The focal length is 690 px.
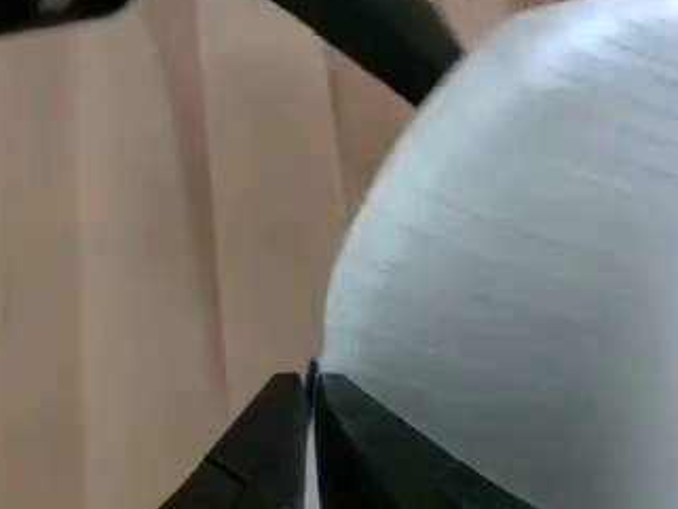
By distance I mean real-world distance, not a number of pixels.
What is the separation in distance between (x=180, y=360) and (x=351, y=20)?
13.0 centimetres

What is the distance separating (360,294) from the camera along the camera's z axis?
0.111 meters

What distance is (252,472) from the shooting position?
7.1cm

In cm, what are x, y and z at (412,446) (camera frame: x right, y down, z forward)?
(0.8, 2.2, 8.0)

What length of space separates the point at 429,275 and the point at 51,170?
17.3cm

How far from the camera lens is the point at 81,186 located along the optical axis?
0.233 metres

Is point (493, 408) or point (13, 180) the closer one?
point (493, 408)

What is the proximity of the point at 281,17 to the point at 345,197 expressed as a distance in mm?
74

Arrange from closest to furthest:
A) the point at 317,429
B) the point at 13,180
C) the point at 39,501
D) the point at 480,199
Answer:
the point at 317,429
the point at 480,199
the point at 39,501
the point at 13,180

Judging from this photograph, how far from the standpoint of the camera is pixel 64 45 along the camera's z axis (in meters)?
0.252

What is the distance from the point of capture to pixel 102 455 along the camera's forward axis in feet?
0.672

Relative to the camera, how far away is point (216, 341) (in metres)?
0.215

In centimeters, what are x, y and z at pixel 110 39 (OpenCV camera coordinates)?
(-8.5, -8.0, 25.2)

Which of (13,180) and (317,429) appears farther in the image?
(13,180)

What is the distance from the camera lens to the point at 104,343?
21.6cm

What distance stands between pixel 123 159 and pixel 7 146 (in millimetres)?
45

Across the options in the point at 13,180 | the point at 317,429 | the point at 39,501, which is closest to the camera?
the point at 317,429

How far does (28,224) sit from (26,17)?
0.376 feet

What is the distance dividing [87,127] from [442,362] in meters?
0.179

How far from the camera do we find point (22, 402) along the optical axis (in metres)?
0.210

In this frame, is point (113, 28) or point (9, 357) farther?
point (113, 28)

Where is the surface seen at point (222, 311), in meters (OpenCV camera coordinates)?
(-0.038, 0.018, 0.219)

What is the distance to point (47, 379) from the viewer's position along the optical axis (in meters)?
0.212
